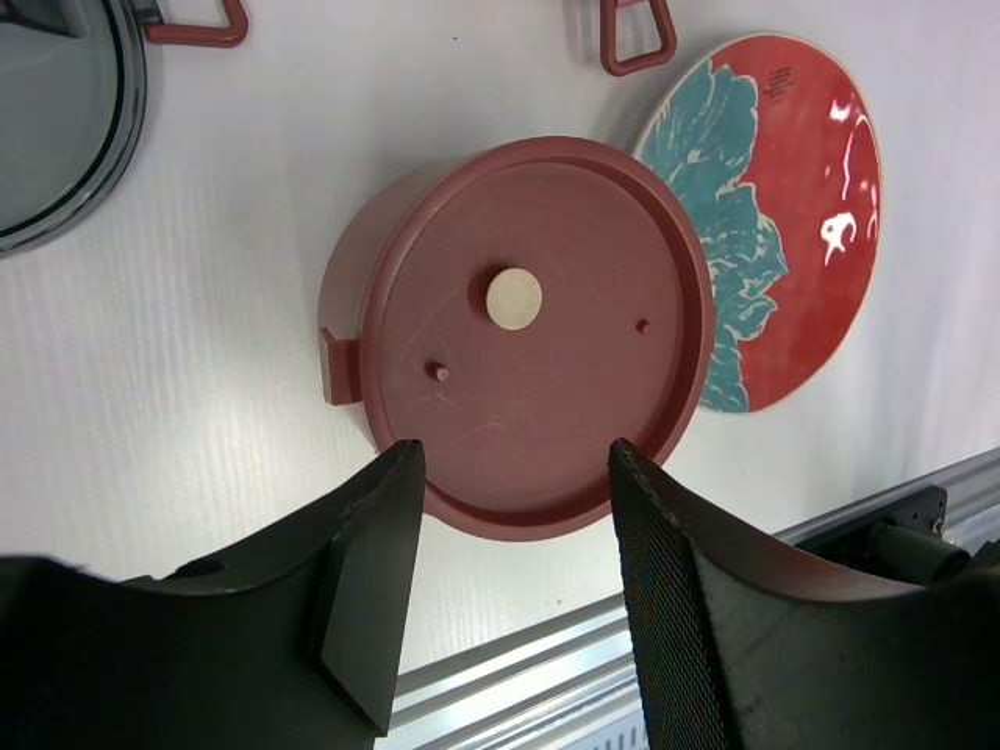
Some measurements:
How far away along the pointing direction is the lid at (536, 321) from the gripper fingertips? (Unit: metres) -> 0.076 meters
